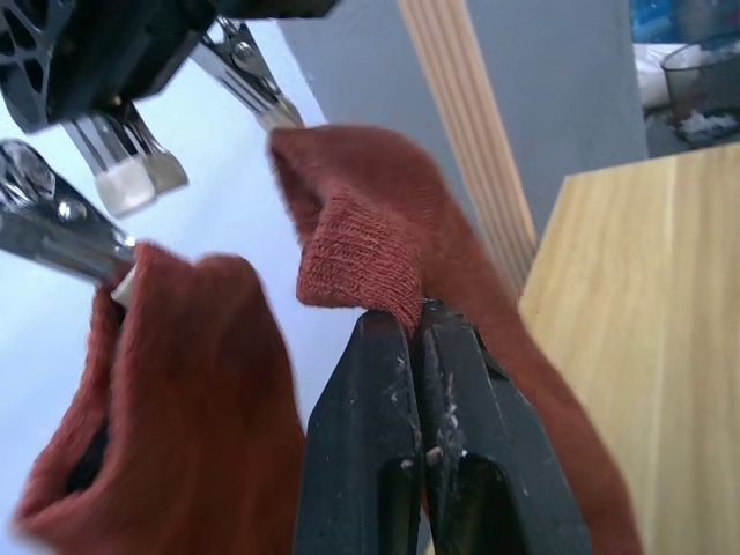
<question>Find the depth of point 412,201.
A: 107.8 centimetres
B: 51.2 centimetres
C: 11.6 centimetres
D: 24.3 centimetres</question>
<answer>C</answer>
<question>Is it the silver clip @ 250,71 or point 576,177 that's closer to the camera?
A: point 576,177
B: the silver clip @ 250,71</question>
<answer>B</answer>
<question>How far away does point 634,352 sit from the point where this was shot?
A: 3.6 centimetres
B: 13.4 centimetres
C: 6.9 centimetres
D: 26.0 centimetres</question>
<answer>D</answer>
<question>Tell me how far into the scene point 717,274 sits, measured from the camera.
A: 14.4 centimetres
B: 26.7 centimetres
C: 7.7 centimetres</question>
<answer>B</answer>
